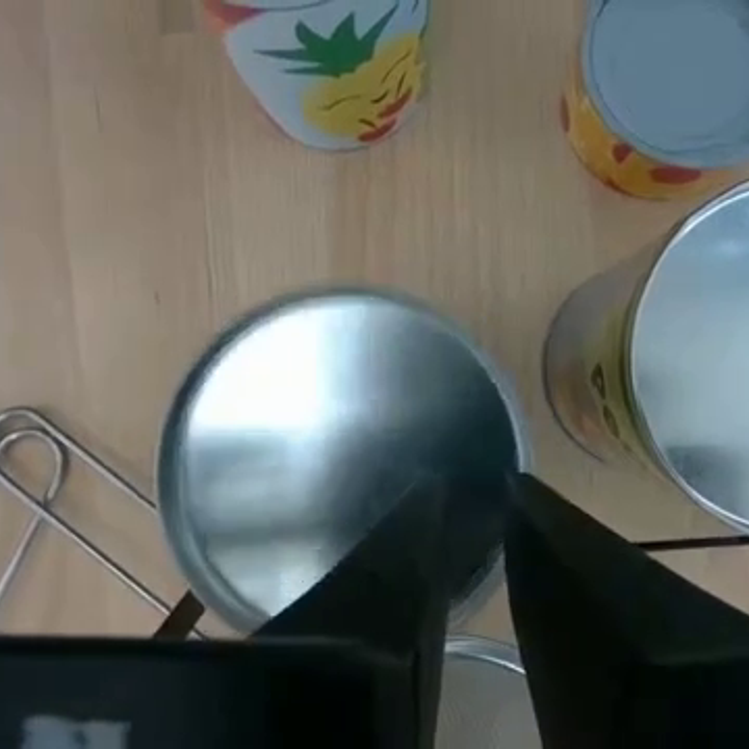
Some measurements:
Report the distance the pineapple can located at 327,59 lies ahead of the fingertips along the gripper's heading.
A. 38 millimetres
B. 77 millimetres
B. 77 millimetres

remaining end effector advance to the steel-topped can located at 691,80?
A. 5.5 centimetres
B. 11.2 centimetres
B. 11.2 centimetres

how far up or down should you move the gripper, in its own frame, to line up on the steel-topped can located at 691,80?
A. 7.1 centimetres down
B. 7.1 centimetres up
B. 7.1 centimetres up

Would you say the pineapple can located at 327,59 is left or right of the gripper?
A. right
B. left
B. left

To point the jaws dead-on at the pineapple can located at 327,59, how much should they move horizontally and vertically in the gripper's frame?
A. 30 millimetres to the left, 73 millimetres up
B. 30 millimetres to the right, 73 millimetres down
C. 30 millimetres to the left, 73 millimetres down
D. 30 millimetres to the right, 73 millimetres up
A. 30 millimetres to the left, 73 millimetres up

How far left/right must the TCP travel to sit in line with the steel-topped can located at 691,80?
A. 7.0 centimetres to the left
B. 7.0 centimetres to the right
B. 7.0 centimetres to the right

